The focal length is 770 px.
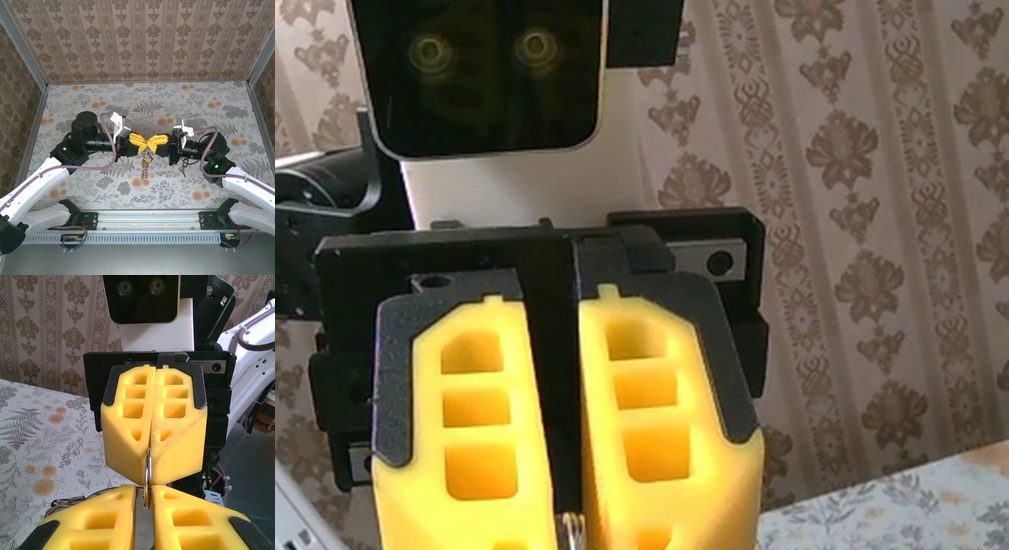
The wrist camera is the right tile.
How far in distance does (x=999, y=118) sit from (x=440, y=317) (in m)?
0.73

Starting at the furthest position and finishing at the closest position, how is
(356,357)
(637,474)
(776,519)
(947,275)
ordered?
(947,275)
(776,519)
(356,357)
(637,474)

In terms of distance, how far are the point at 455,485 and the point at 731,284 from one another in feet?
0.28

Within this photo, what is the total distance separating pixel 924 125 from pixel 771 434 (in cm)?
32.8

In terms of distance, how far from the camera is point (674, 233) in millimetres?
172

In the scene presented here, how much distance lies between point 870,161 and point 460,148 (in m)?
0.65

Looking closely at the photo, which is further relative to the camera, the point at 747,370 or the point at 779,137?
the point at 779,137

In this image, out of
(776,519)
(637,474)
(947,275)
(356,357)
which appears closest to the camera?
(637,474)

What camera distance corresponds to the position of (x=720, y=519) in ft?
0.35

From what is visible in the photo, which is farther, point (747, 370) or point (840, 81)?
point (840, 81)

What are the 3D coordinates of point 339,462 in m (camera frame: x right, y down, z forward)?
(-0.070, 0.043, 0.170)

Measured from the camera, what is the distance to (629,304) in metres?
0.14

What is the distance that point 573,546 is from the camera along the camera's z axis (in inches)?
3.81

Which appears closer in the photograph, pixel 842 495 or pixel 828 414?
pixel 842 495

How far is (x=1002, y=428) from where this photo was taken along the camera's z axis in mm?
816

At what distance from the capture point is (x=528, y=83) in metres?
0.14

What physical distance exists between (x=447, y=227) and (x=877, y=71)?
2.090 ft

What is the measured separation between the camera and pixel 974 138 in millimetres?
749

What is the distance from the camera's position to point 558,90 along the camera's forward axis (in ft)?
0.45

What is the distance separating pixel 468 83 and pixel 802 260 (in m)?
0.64

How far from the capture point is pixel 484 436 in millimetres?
112

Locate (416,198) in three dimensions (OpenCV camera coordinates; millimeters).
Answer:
(-49, -17, 164)

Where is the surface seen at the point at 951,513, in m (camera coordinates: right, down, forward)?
(0.250, 0.195, 0.644)
